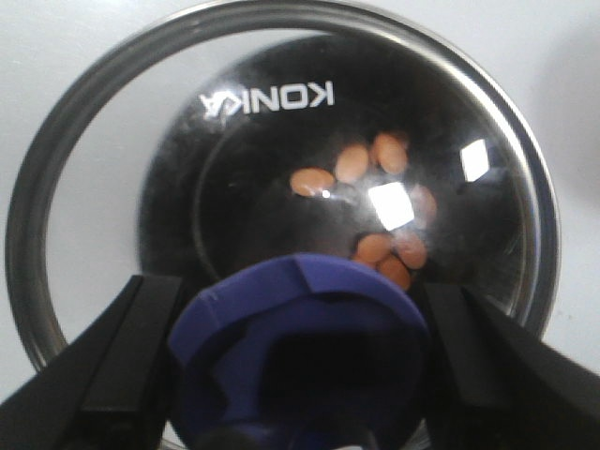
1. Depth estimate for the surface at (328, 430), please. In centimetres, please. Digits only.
8.6
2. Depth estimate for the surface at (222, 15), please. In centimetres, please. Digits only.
15.7
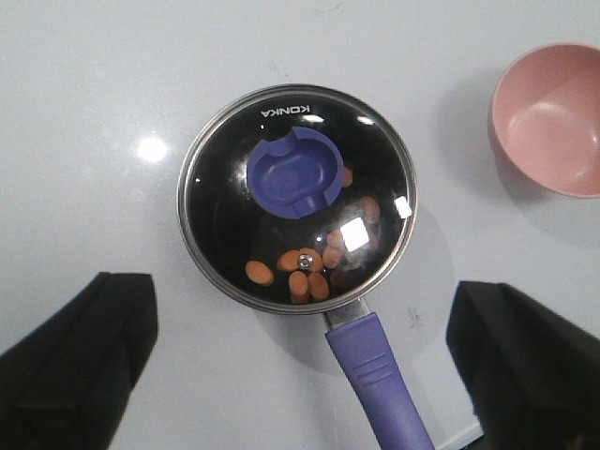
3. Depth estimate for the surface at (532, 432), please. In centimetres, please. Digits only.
7.4
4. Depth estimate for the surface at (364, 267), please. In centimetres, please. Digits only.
31.6
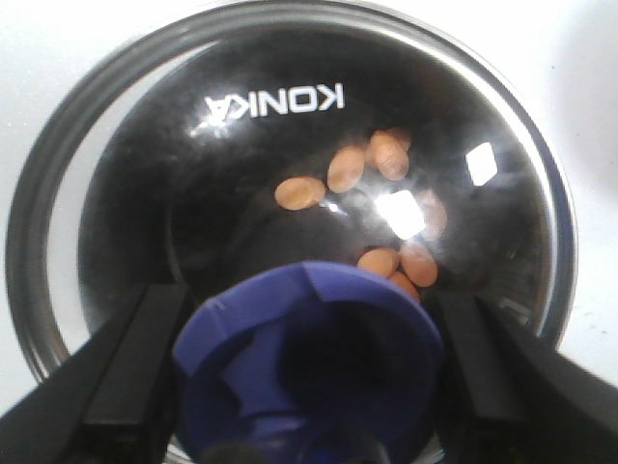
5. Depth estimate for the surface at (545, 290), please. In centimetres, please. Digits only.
17.7
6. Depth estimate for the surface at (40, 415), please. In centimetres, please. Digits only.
7.0
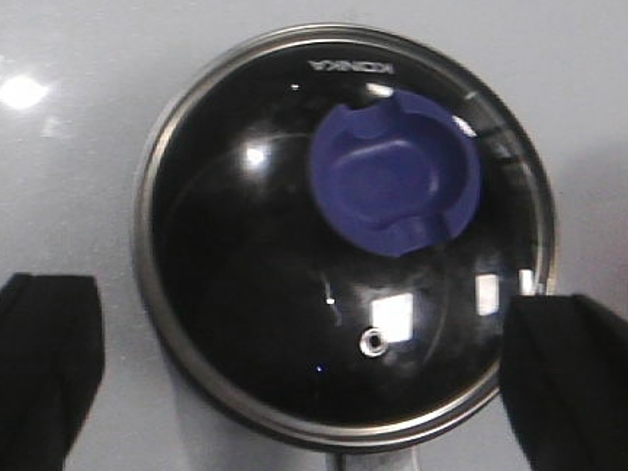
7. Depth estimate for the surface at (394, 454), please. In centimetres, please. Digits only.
27.3
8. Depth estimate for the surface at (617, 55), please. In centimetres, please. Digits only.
44.7
